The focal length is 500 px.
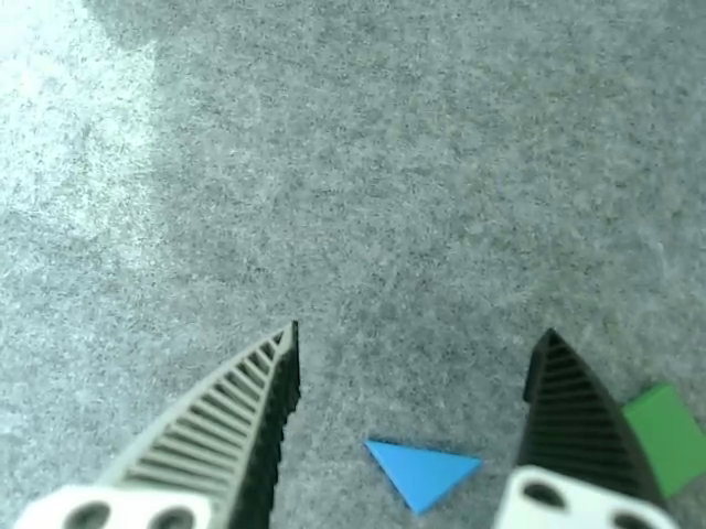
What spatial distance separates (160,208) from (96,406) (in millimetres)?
76

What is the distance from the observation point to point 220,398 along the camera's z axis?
99 mm

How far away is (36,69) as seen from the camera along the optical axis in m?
0.19

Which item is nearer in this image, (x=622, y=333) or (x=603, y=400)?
(x=603, y=400)

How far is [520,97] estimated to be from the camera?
7.81 inches

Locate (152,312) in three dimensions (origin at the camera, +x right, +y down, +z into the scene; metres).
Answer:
(-0.071, 0.019, 0.188)

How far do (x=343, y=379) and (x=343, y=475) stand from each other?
35 millimetres

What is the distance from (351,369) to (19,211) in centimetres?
13.8

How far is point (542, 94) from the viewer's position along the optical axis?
199 millimetres

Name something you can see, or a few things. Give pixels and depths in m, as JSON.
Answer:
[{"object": "blue triangle", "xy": [421, 471], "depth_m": 0.181}, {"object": "green square", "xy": [666, 435], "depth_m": 0.175}]

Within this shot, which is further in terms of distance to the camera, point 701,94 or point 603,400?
point 701,94

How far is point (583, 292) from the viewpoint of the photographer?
0.20 m

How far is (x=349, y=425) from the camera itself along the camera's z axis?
0.620ft

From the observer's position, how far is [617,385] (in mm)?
194

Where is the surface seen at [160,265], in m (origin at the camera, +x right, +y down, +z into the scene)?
(-0.069, 0.001, 0.189)

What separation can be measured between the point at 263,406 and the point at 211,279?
0.10 meters

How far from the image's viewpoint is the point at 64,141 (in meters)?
0.19
